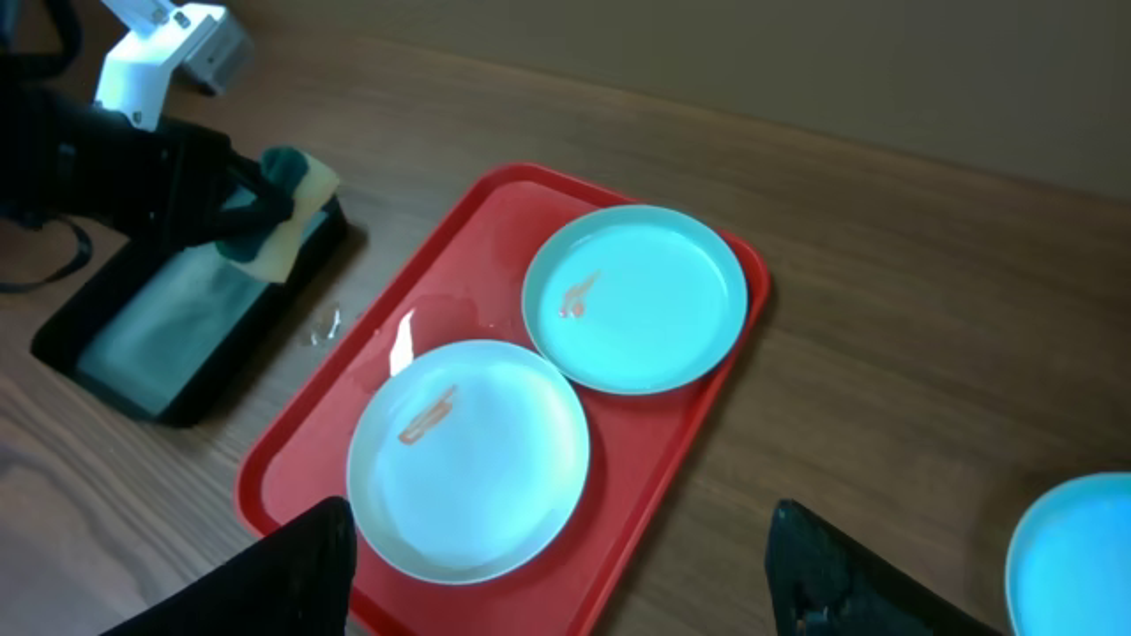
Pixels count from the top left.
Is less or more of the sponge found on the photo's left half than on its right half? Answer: more
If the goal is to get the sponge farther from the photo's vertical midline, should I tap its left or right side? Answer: right
